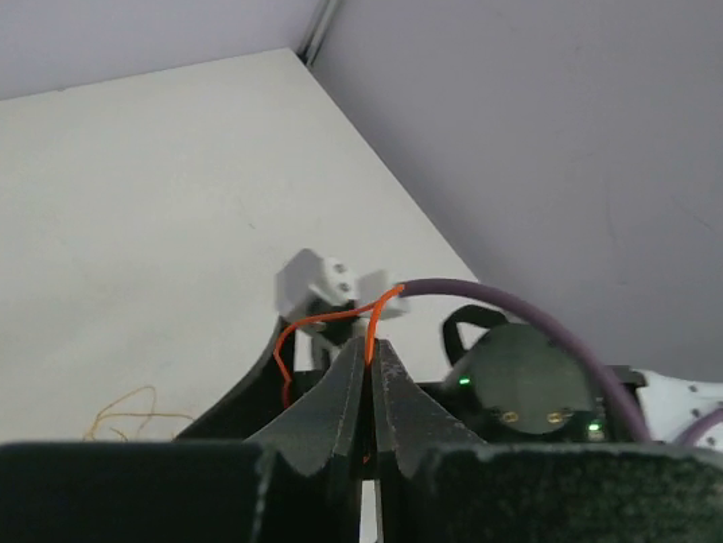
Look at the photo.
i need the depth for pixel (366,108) ~973 millimetres
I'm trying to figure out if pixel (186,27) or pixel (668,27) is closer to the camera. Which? Pixel (668,27)
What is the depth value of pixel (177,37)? ~774 millimetres
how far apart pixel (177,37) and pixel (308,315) ~685 millimetres
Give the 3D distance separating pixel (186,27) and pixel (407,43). ~340 millimetres
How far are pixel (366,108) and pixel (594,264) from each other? ~483 millimetres
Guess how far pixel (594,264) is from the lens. ~803 millimetres
